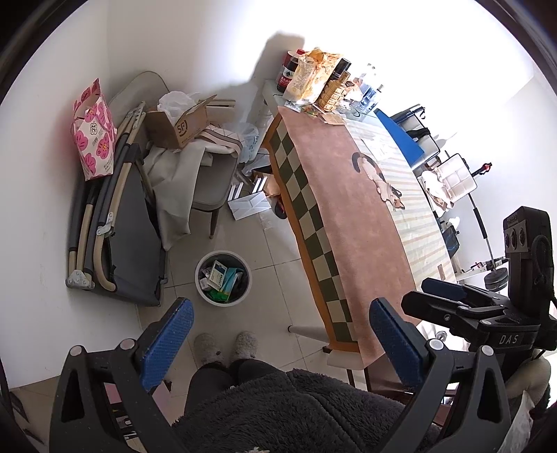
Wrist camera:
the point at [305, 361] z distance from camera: 1.096 meters
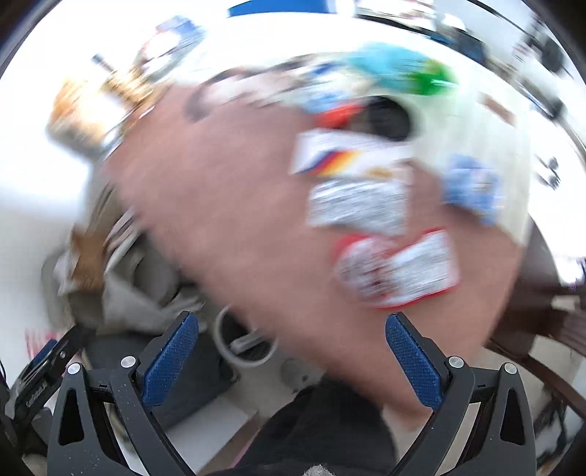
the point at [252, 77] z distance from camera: 0.362 meters
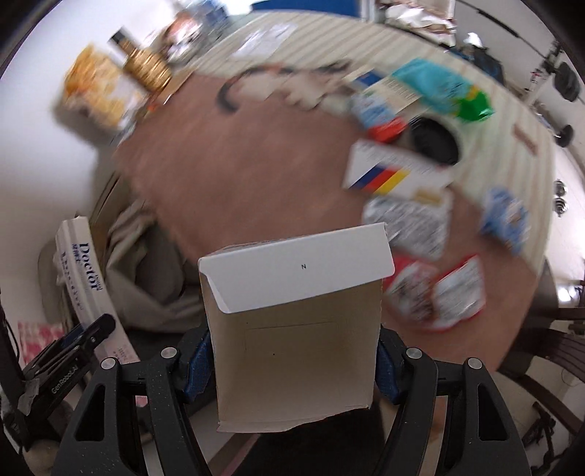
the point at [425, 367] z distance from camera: 0.061 meters
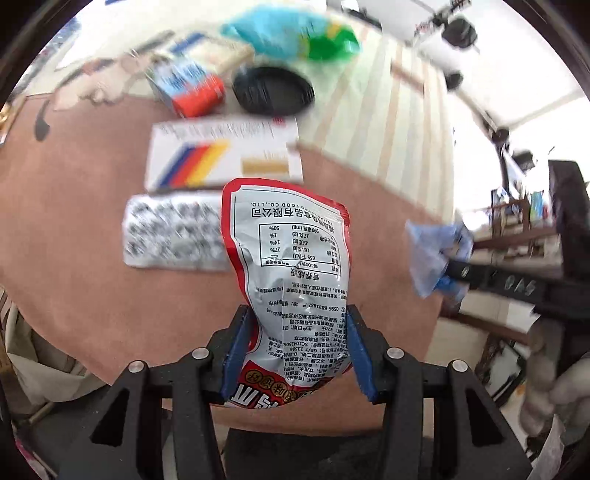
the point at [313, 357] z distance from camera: 0.103 meters
